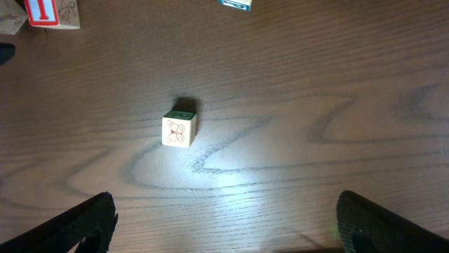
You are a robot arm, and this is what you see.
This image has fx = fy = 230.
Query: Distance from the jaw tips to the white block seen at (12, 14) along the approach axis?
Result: Close to 19.0 cm.
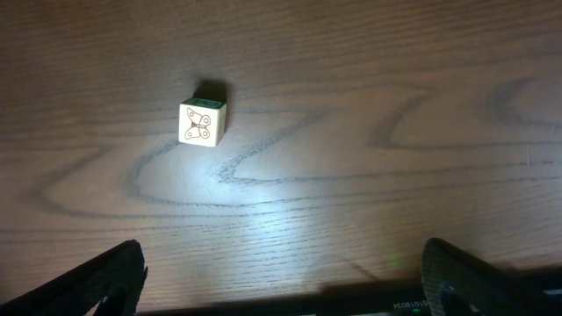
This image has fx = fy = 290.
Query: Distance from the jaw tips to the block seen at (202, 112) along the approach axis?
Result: Close to 13.4 cm.
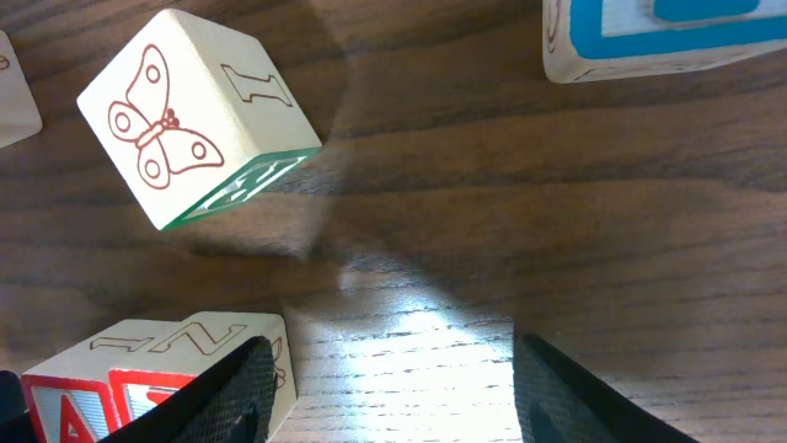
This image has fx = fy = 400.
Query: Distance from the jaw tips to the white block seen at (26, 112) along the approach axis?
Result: Close to 4.5 cm.
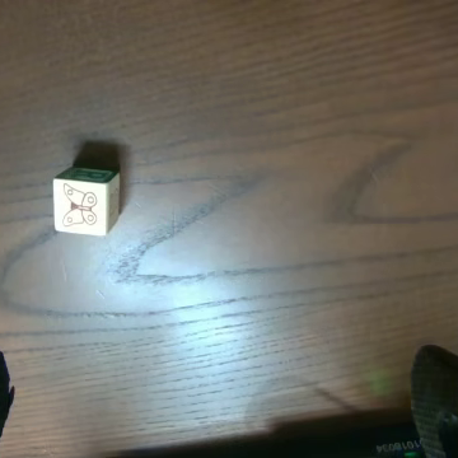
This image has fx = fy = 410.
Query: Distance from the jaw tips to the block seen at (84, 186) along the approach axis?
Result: Close to 13.6 cm.
